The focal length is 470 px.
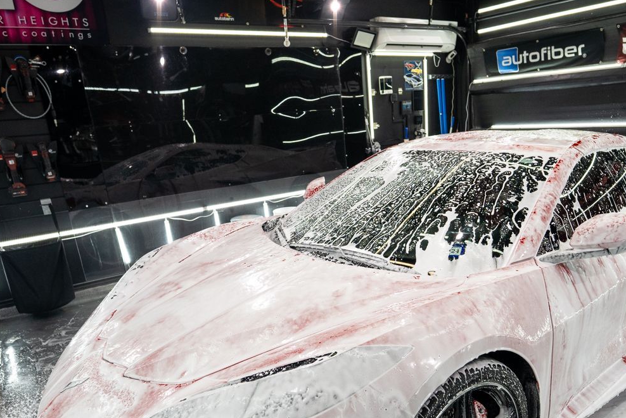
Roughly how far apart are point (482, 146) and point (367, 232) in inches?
28.0

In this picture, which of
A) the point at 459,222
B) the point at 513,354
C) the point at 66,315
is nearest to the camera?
the point at 513,354

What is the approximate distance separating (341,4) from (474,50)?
2164 millimetres

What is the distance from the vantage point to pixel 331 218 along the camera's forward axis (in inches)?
85.5

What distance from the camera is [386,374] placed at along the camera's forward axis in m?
1.17

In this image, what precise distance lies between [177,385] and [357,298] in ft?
1.91

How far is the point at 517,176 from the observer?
6.06ft

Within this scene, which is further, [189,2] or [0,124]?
[189,2]

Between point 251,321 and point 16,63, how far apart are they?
13.7 feet

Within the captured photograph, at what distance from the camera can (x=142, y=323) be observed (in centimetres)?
167

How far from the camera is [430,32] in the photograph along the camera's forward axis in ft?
23.0

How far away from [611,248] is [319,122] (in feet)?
16.1

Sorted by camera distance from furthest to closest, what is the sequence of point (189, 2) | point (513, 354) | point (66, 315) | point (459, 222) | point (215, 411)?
point (189, 2), point (66, 315), point (459, 222), point (513, 354), point (215, 411)

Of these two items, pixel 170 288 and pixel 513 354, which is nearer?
pixel 513 354

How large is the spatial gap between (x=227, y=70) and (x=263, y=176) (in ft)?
4.05

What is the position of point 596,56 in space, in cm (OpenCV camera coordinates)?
(331, -174, 543)

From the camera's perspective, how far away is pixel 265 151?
232 inches

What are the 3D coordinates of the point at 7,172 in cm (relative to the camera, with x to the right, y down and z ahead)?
(-269, -28, 457)

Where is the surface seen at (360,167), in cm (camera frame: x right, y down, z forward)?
(27, -20, 257)

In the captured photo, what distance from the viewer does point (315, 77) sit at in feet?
20.3

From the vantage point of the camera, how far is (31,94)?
4.59 meters

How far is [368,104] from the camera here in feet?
22.8

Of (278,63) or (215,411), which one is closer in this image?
(215,411)
